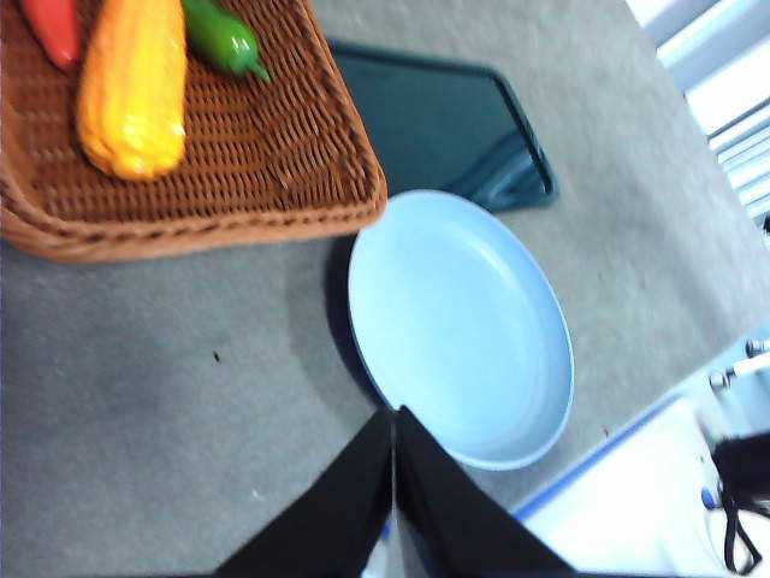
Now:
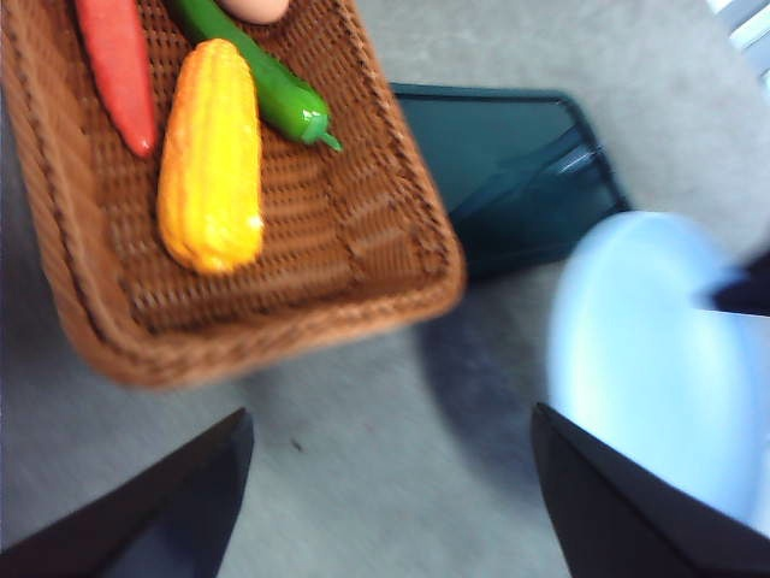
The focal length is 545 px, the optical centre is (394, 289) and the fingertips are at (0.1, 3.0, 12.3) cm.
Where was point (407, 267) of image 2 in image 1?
[334, 195]
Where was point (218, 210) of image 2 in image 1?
[139, 111]
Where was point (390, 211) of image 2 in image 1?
[318, 141]
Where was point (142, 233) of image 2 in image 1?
[60, 140]
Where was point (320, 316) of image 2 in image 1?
[242, 216]
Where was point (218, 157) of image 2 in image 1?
[141, 62]
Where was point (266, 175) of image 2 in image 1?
[193, 102]
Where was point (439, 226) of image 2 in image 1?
[365, 153]
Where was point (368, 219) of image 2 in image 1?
[297, 150]
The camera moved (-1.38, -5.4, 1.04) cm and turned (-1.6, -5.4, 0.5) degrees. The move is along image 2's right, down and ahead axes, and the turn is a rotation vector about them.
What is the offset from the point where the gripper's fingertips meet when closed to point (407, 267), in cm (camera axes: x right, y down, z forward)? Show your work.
Same point in image 1: (334, 195)
Lens distortion: small
With the camera's turn undone = (334, 195) rotated by (1.6, 5.4, -0.5) degrees = (385, 180)
Shift in y = 180 - 267 = -87 px
Pixels from centre = 180 - 289 = -109 px
Depth = (focal length · move down - pixels from centre · move ahead) / shift = (545 · (-5.4) - (-109) · 1.04) / (-87) = (-2943 - (-113.36)) / (-87) = -2829.64 / (-87) = 32.5 cm
Right of the camera = (x - centre x) · depth / focal length = (407 - 394) · 32.5 / 545 = 0.8 cm
Down from the camera = (y - centre y) · depth / focal length = (267 - 289) · 32.5 / 545 = -1.3 cm
Offset = (right, down, depth) - fingertips = (0.8, -1.3, 32.5) - (0.1, 3.0, 12.3) = (0.7, -4.3, 20.2) cm
Would the fingertips close on that exact spot? no
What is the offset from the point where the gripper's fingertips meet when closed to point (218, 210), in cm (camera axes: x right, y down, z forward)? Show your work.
Same point in image 1: (139, 111)
Lens distortion: small
With the camera's turn undone = (139, 111) rotated by (1.6, 5.4, -0.5) degrees = (196, 103)
Shift in y = 103 - 210 = -107 px
Pixels from centre = 103 - 289 = -186 px
Depth = (focal length · move down - pixels from centre · move ahead) / shift = (545 · (-5.4) - (-186) · 1.04) / (-107) = (-2943 - (-193.44)) / (-107) = -2749.56 / (-107) = 25.7 cm
Right of the camera = (x - centre x) · depth / focal length = (218 - 394) · 25.7 / 545 = -8.3 cm
Down from the camera = (y - centre y) · depth / focal length = (210 - 289) · 25.7 / 545 = -3.7 cm
Offset = (right, down, depth) - fingertips = (-8.3, -3.7, 25.7) - (0.1, 3.0, 12.3) = (-8.4, -6.7, 13.4) cm
Would the fingertips close on that exact spot? no
